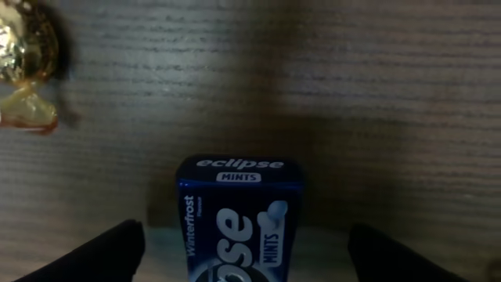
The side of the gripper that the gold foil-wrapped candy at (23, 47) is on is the left.
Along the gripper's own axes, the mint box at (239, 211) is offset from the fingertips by 0 centimetres left, 2 centimetres up and 2 centimetres back.
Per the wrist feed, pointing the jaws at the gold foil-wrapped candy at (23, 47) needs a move up.
